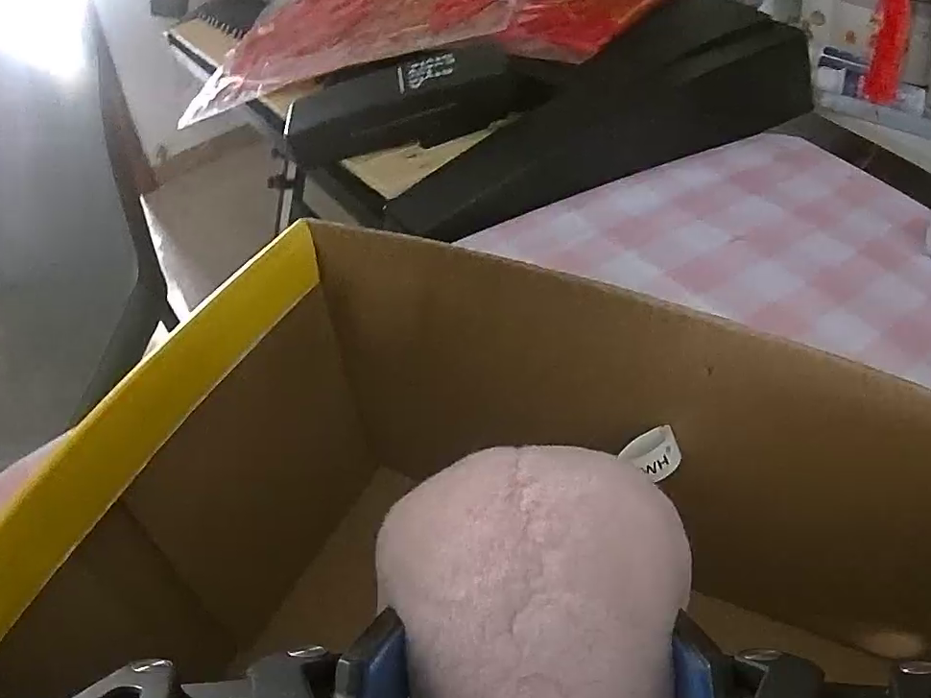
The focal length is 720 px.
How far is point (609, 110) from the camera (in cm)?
42.7
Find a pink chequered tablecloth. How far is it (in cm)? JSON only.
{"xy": [796, 244], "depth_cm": 38.1}
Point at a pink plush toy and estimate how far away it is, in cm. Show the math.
Location: (532, 563)
Endpoints: (410, 652), (673, 626)
Apparent span = √((673 - 410)² + (652 - 626)²) = 264 px
True span ≈ 4.6 cm
Depth = focal length × true span / apparent span = 720 × 4.6 / 264 = 12.5 cm
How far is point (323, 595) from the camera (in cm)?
25.3
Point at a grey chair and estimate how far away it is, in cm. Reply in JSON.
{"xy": [20, 244], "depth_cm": 86.6}
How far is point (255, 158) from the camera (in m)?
2.10
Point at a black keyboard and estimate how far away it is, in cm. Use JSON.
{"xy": [557, 71], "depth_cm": 44.8}
